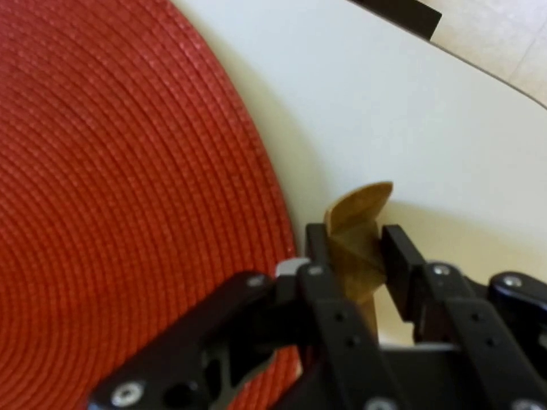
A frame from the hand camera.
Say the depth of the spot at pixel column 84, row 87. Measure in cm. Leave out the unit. 17.8
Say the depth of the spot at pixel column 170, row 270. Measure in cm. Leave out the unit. 19.2
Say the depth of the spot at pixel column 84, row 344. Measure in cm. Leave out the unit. 20.6
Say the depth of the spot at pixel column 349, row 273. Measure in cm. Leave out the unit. 15.8
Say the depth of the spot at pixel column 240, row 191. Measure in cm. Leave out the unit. 17.9
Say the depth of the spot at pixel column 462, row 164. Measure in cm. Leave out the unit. 16.8
